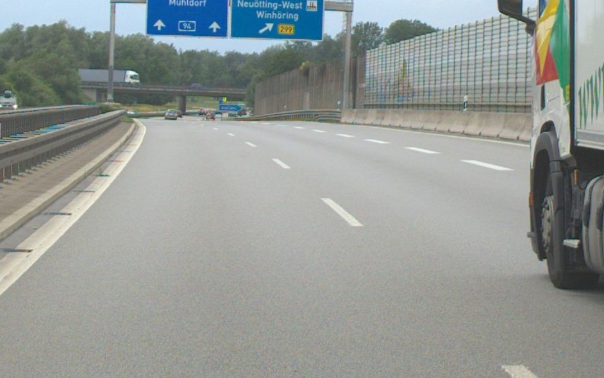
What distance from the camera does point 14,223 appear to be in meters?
23.7

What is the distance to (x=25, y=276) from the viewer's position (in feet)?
59.5

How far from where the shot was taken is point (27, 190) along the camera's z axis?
29838 mm

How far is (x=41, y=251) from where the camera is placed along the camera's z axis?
2086 cm
